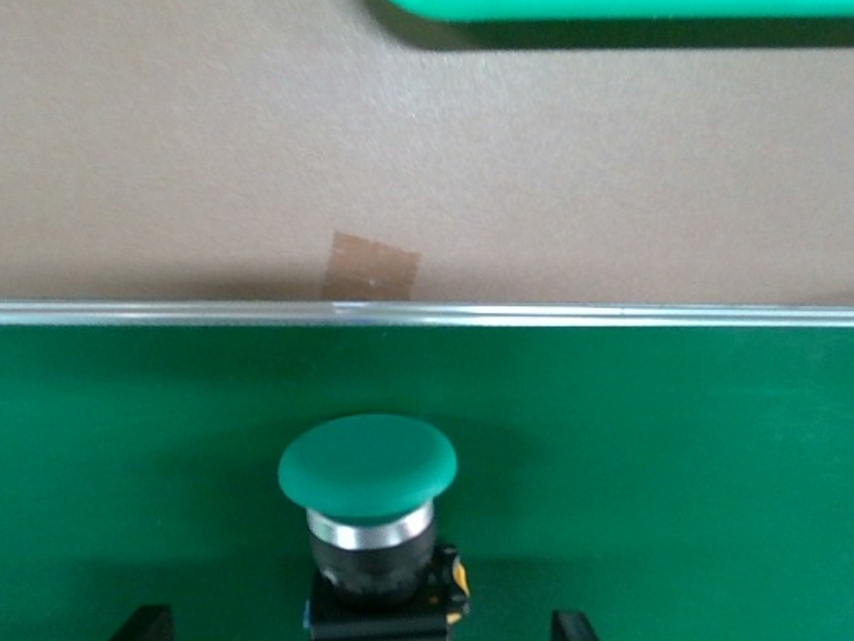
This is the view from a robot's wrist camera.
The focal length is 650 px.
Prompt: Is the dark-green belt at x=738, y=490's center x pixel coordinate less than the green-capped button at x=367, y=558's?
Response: no

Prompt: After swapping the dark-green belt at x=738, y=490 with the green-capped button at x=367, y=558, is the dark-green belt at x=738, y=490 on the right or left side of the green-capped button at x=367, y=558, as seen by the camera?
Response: left

